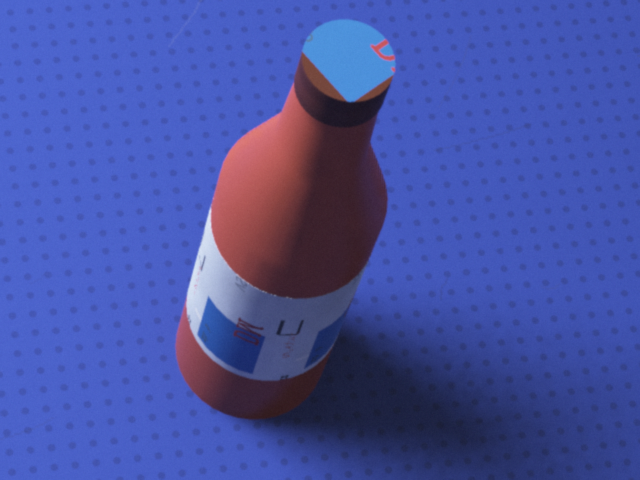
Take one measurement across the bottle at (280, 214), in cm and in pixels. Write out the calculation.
Real span ≈ 5.8 cm
Endpoints: (214, 196), (375, 241)
Span in pixels = sqrt((375 - 214)^2 + (241 - 196)^2) = 167 px
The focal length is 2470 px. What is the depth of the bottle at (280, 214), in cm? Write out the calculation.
Distance from the camera = focal length * real span / span in pixels = 2470 * 5.8 / 167 = 85.8 cm
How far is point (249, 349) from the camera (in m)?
0.912
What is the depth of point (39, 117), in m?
1.015
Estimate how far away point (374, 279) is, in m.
1.007
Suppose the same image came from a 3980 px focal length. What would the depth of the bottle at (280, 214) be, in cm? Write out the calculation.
Distance from the camera = focal length * real span / span in pixels = 3980 * 5.8 / 167 = 138.2 cm
